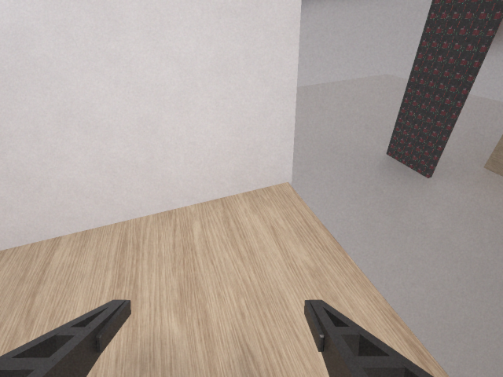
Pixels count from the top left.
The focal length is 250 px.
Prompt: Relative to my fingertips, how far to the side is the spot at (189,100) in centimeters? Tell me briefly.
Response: Best guess: 9.7 centimeters left.

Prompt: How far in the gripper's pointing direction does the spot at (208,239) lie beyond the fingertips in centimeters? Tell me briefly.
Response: Roughly 40.9 centimeters ahead of the tips.

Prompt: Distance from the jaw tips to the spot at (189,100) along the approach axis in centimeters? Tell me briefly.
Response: 40.4 centimeters from the fingertips.

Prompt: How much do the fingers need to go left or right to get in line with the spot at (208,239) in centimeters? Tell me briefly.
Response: Approximately 6.8 centimeters left.

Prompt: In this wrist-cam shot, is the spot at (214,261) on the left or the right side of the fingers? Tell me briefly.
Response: Going by the photo, left.

